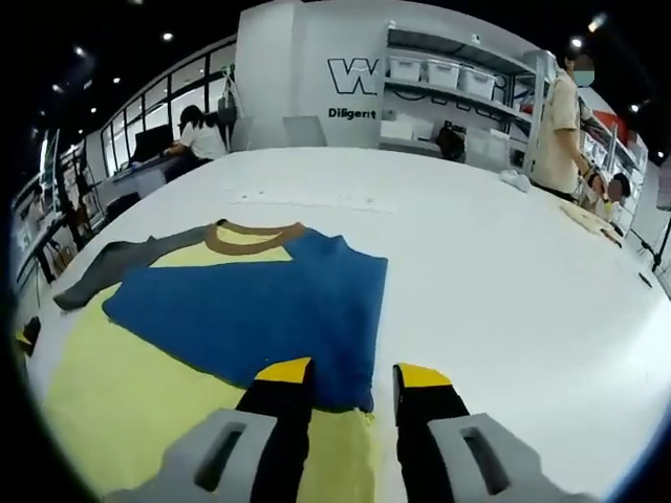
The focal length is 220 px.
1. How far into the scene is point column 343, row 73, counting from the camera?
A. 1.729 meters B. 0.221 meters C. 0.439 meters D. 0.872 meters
A
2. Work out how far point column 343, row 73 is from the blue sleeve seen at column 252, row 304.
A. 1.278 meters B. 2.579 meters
B
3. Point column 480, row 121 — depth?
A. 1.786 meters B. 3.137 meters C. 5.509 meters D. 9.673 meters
A
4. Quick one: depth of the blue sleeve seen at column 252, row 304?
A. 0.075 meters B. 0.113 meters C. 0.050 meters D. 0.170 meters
D
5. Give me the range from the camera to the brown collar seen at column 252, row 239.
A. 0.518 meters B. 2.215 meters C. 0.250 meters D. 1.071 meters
C
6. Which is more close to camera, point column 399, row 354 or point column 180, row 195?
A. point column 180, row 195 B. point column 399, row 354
B
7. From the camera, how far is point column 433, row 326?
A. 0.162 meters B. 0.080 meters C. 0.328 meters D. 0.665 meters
A
